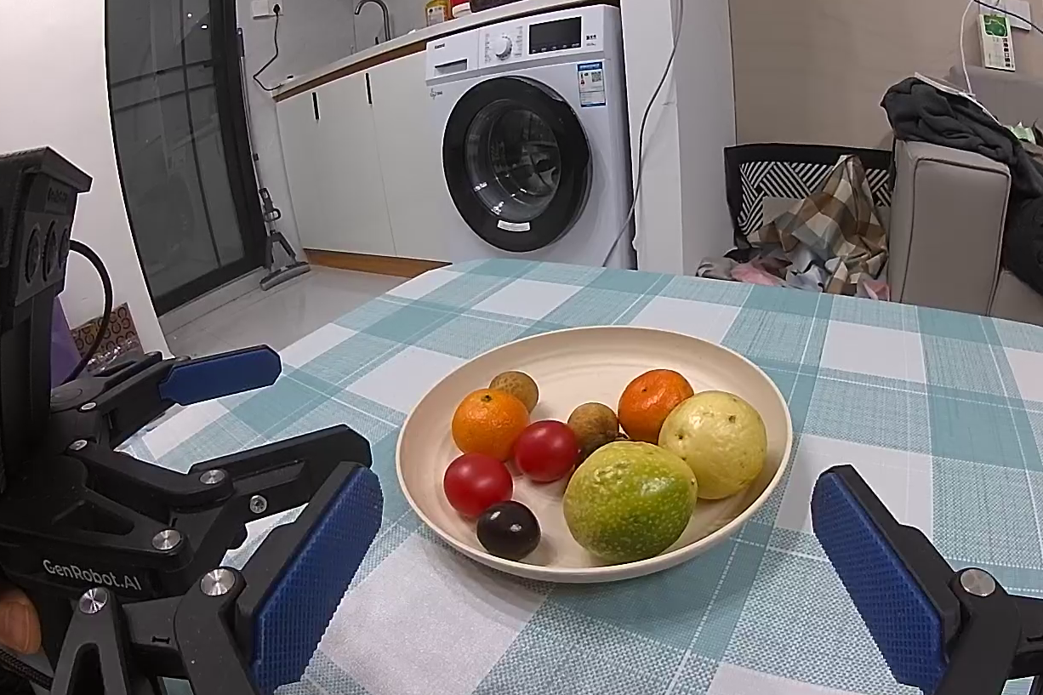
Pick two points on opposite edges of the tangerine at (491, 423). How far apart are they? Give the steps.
Actual size: about 3.5 cm
Opposite edges: (453, 415), (521, 430)
Apparent size = sqrt((521 - 453)^2 + (430 - 415)^2) = 70 px
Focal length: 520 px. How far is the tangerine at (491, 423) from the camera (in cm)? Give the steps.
Distance = focal length * actual size / apparent size = 520 * 3.5 / 70 = 26.0 cm
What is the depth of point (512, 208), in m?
1.400
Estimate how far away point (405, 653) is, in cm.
16.4
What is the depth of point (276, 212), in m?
2.064
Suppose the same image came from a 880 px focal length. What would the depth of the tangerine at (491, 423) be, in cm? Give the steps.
Distance = focal length * actual size / apparent size = 880 * 3.5 / 70 = 44.0 cm
